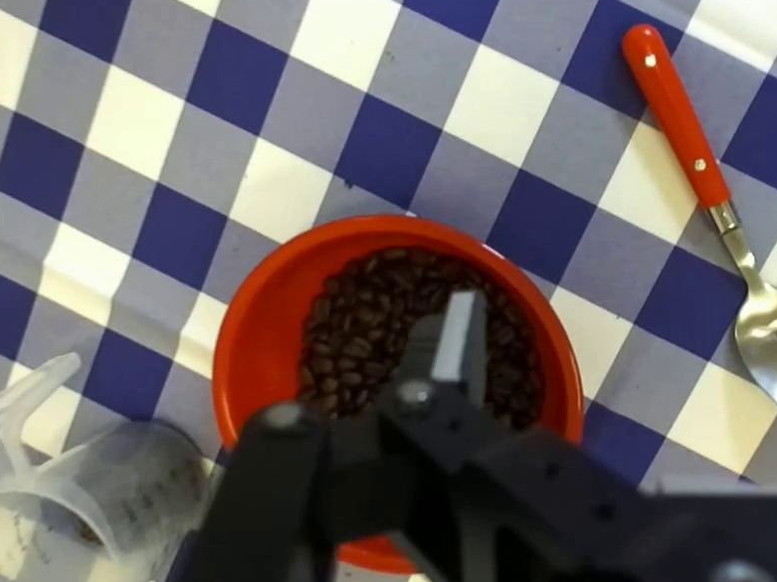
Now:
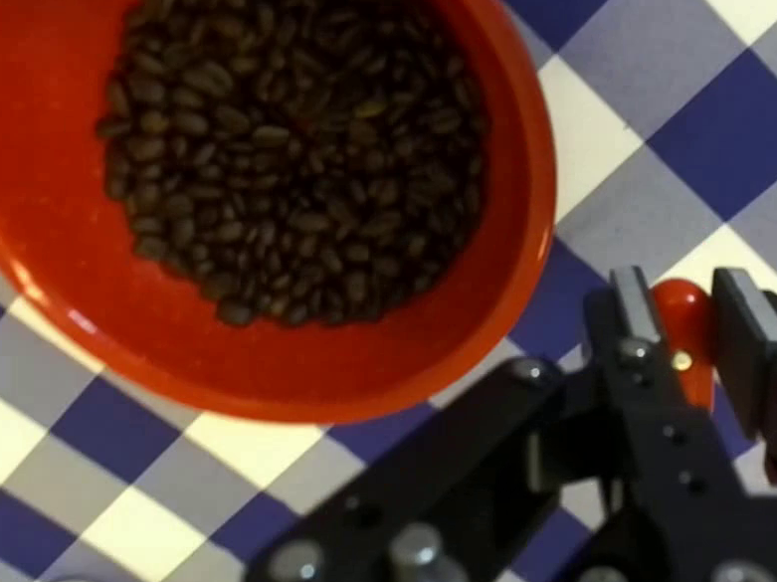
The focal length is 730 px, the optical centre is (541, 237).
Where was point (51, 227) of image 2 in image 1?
hidden
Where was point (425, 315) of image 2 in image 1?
hidden
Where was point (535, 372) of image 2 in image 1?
on the gripper
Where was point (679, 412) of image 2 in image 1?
on the gripper
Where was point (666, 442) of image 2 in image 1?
on the gripper
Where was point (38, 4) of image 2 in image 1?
[261, 332]
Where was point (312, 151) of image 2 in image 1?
hidden
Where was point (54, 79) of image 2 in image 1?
[271, 372]
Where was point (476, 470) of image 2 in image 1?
on the gripper
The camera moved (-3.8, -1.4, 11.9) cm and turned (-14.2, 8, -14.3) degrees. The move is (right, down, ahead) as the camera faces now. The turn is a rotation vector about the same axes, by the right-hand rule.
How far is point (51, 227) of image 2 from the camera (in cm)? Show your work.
In image 1: hidden, so can't triangulate
Depth by eye ~ 21.3 cm
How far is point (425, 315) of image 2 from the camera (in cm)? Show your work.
In image 1: hidden, so can't triangulate
Depth by eye ~ 22.4 cm
